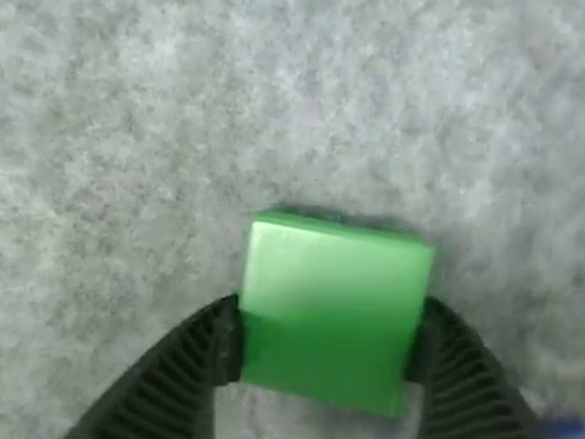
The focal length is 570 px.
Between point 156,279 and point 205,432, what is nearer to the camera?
point 205,432

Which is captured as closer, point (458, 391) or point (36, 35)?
point (458, 391)

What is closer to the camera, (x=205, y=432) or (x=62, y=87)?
(x=205, y=432)

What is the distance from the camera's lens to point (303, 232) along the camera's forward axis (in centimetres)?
10.5

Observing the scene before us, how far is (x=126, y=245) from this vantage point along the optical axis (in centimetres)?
12.3

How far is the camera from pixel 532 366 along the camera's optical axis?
118mm

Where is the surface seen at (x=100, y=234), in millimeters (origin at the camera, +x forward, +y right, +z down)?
(123, -40, 3)

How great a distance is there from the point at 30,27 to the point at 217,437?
94 millimetres

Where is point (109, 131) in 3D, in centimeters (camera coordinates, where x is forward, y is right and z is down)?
(11.9, -3.7, -1.8)

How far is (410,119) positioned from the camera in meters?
0.112

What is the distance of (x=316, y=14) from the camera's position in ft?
0.363

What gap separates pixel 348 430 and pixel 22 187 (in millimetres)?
86

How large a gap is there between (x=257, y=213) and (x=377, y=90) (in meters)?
0.034

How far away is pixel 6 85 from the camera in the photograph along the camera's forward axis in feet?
0.394

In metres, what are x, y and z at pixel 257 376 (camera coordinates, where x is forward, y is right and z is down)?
(0.112, -0.007, 0.031)

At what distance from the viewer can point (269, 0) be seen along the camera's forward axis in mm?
111

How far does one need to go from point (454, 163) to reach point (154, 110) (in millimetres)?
61

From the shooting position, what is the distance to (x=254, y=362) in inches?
4.41

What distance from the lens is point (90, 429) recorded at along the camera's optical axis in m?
0.087

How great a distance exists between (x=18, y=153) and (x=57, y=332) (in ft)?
0.127
